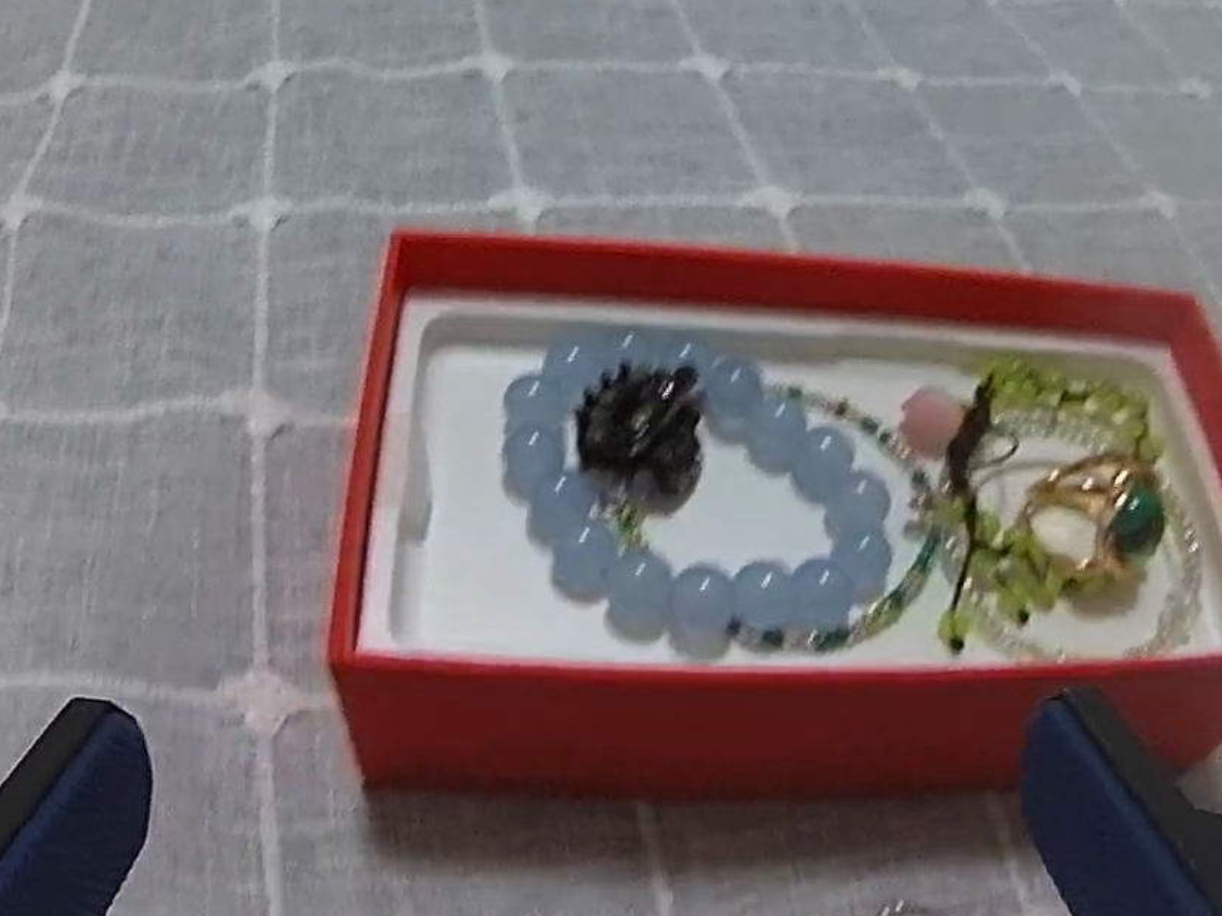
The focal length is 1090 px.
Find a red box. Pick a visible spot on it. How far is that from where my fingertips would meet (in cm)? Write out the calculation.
Where the fingertips would meet: at (588, 657), depth: about 13.1 cm
Red box: at (809, 728), depth: about 16.7 cm
Forward = object depth - fingertip depth = 16.7 - 13.1 = 3.6 cm
Right of the fingertips: about 3.6 cm
Down from the fingertips: about 2.3 cm
Distance = sqrt(forward^2 + right^2 + down^2) = sqrt(3.6^2 + 3.6^2 + 2.3^2) = 5.6 cm
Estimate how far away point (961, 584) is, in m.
0.19
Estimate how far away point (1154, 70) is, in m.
0.40
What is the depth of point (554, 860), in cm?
18.5
